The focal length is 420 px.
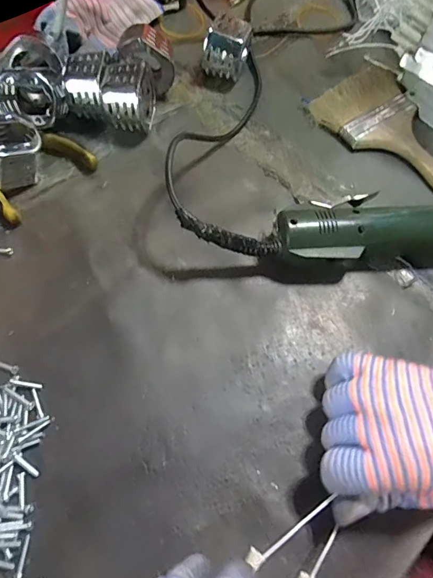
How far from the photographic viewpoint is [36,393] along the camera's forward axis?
0.985ft

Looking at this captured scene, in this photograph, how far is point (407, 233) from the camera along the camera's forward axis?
341mm

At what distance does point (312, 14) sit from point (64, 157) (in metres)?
0.343

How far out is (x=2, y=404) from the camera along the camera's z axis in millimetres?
294

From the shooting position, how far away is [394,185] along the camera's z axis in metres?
0.394

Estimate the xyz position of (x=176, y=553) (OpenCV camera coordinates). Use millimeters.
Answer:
(-26, 167, 266)

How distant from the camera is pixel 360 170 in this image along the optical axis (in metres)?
0.401

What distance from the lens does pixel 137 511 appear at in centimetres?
27.5

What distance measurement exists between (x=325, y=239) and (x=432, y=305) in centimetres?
11.0

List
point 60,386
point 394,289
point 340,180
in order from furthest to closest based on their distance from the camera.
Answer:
point 340,180
point 394,289
point 60,386

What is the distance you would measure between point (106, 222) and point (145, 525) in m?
0.235

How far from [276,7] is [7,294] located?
1.481ft

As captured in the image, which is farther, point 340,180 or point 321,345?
point 340,180

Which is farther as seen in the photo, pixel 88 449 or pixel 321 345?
pixel 321 345

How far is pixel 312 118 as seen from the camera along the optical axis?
0.421 metres

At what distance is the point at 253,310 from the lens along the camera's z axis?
33.8cm

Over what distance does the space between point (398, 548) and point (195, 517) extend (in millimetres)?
137

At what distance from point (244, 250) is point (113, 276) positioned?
0.109 metres

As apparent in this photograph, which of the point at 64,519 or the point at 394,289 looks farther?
the point at 394,289

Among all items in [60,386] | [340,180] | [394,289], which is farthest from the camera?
[340,180]

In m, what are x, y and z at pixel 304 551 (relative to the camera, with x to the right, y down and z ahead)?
(0.056, 0.168, 0.269)

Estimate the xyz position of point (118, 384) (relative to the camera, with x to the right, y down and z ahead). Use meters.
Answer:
(-0.072, 0.070, 0.307)

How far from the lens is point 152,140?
404 millimetres
